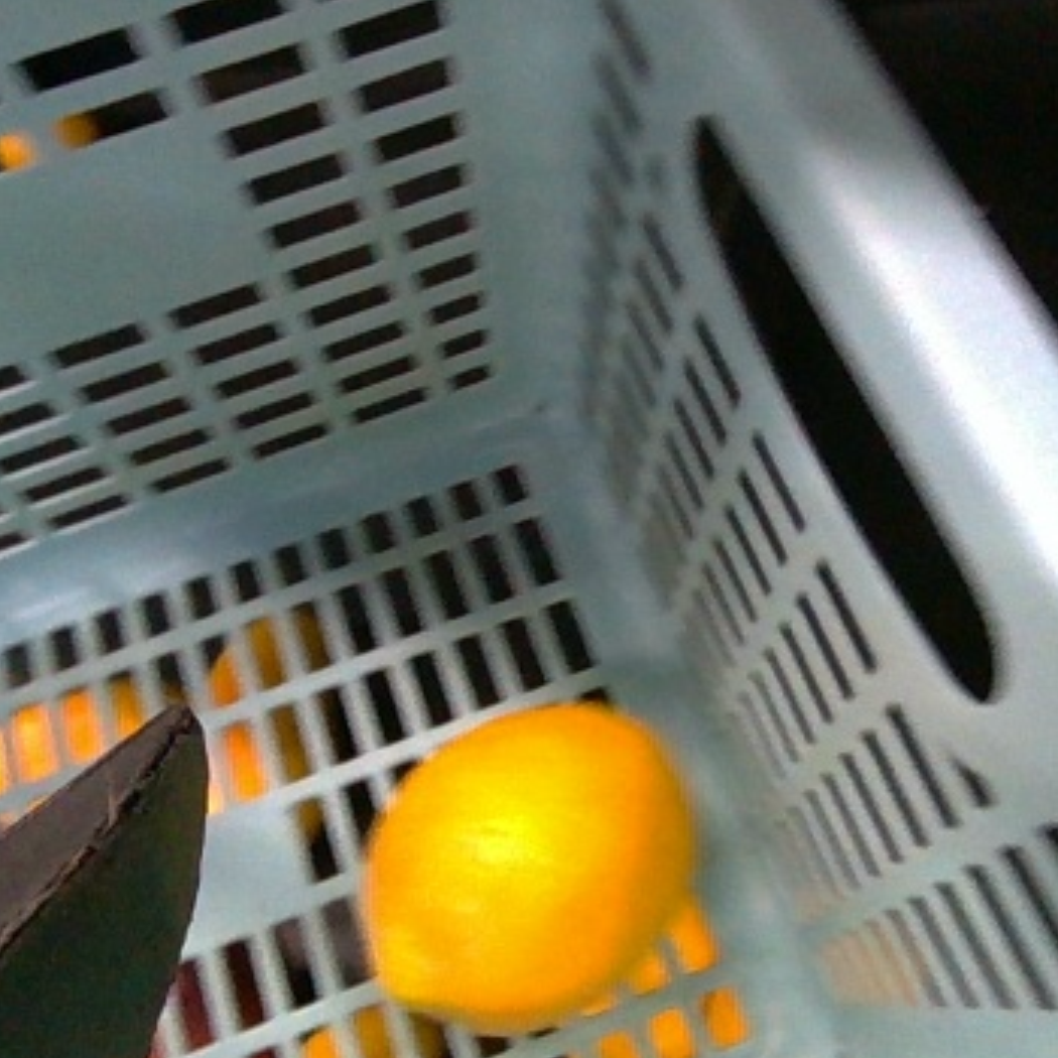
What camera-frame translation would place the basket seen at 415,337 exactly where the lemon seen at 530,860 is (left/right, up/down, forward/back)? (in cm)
right: 3.3; down: 12.0; back: 5.3
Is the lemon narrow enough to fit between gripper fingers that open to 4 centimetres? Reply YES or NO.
NO.
